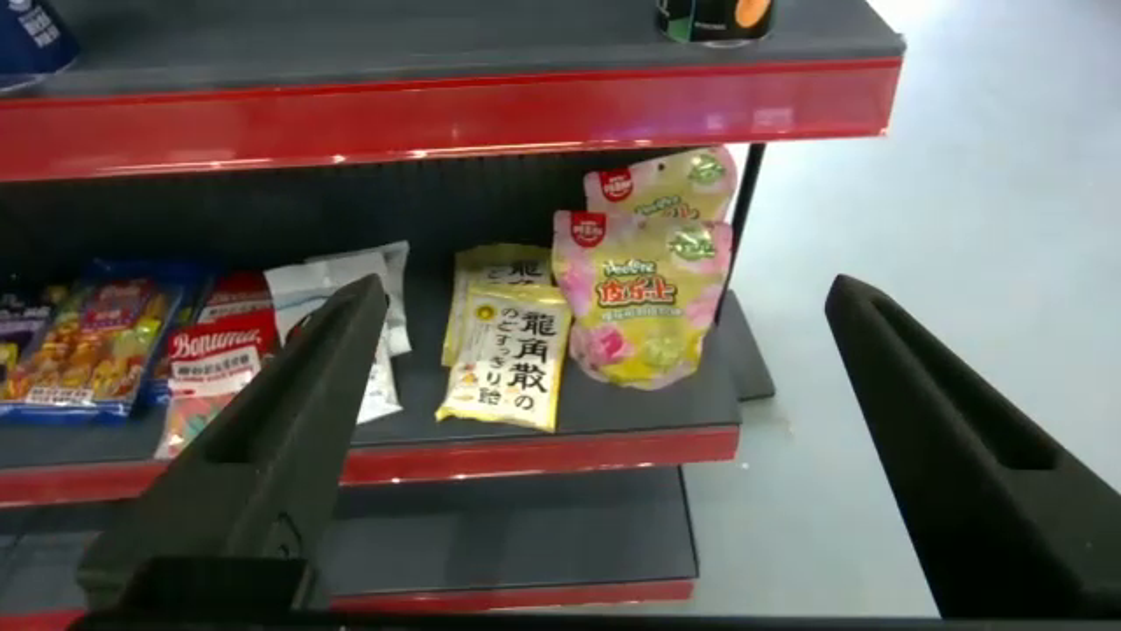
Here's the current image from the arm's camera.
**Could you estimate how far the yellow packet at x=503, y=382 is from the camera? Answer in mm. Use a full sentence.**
Measured from the camera, the yellow packet at x=503, y=382 is 655 millimetres away.

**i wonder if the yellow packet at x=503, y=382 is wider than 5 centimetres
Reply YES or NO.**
YES

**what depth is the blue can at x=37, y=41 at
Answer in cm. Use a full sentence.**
From where the picture was taken, the blue can at x=37, y=41 is about 30.0 centimetres away.

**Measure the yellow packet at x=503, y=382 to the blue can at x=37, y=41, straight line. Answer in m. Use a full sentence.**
The vector from the yellow packet at x=503, y=382 to the blue can at x=37, y=41 has a length of 0.465 metres.

